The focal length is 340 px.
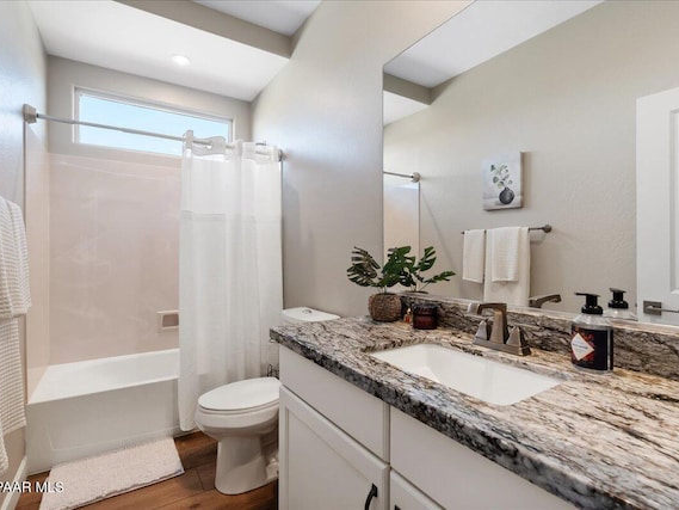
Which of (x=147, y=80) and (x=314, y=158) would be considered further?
(x=147, y=80)

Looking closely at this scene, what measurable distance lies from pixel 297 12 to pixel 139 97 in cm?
140

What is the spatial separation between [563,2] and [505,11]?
188 mm

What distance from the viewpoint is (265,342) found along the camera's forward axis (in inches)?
86.1

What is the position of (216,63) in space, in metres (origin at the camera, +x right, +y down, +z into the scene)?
(-0.90, -1.39, 2.41)

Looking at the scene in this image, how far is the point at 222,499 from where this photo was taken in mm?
1543

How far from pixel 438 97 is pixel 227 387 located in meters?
1.70

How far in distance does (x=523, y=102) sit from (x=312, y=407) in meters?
1.14

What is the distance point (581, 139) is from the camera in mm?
930

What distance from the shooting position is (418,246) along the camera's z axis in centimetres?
142

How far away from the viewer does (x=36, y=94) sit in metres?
1.94

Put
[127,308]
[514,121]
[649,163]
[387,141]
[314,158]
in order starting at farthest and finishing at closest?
[127,308] > [314,158] > [387,141] > [514,121] > [649,163]

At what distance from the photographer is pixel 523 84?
42.0 inches

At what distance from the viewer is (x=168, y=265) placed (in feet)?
8.75

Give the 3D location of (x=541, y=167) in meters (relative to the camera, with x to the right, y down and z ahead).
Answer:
(0.59, -0.26, 1.02)

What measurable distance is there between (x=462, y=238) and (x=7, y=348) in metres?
1.63

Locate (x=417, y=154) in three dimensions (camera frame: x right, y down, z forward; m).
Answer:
(0.32, -0.42, 1.42)

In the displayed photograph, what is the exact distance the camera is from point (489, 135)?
1158mm

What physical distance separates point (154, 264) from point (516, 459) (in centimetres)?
274

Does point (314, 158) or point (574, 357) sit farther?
point (314, 158)

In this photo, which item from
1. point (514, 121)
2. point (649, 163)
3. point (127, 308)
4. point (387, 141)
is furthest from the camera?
point (127, 308)

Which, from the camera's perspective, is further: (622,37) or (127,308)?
(127,308)

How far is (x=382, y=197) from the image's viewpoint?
5.17 ft
